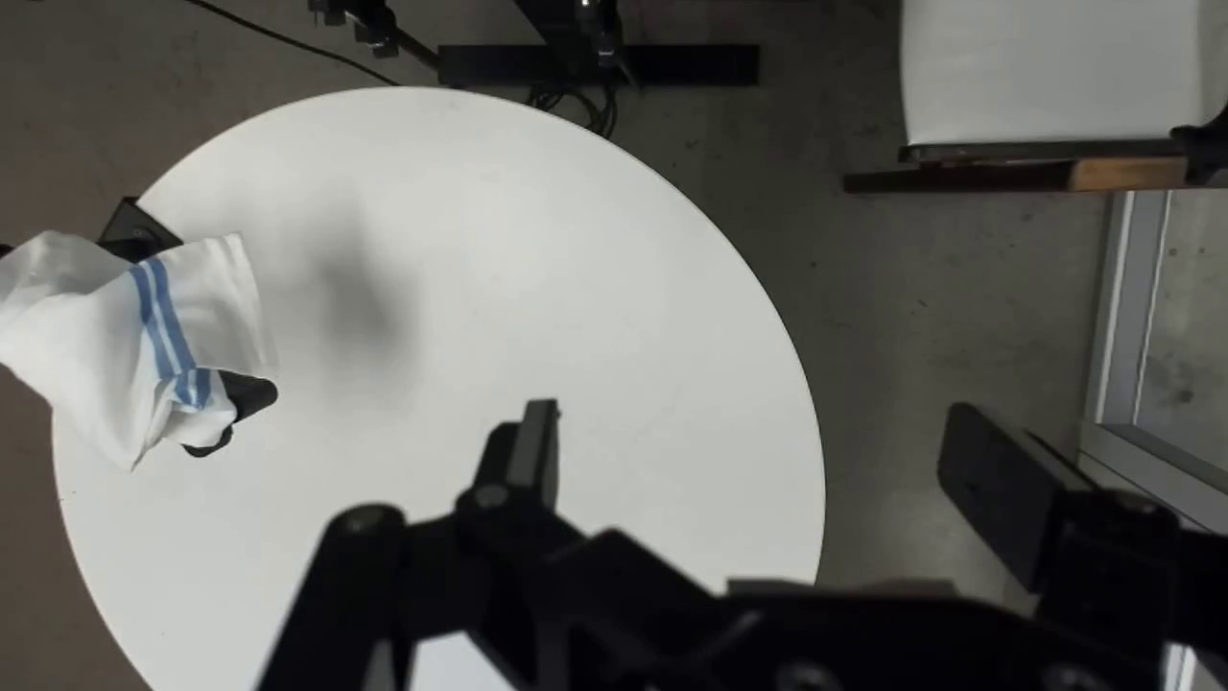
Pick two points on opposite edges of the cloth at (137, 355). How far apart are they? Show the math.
True size ≈ 15.6 cm
Endpoints: (137, 264), (137, 462)
Apparent size = 462 - 264 = 198 px
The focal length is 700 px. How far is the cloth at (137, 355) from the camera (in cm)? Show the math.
Distance = focal length × true size / apparent size = 700 × 15.6 / 198 = 55.2 cm
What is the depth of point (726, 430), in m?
0.74
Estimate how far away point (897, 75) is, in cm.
131.8
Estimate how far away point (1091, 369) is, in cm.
137.7
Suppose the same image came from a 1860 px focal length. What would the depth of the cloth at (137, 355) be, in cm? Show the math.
Distance = focal length × true size / apparent size = 1860 × 15.6 / 198 = 146.5 cm
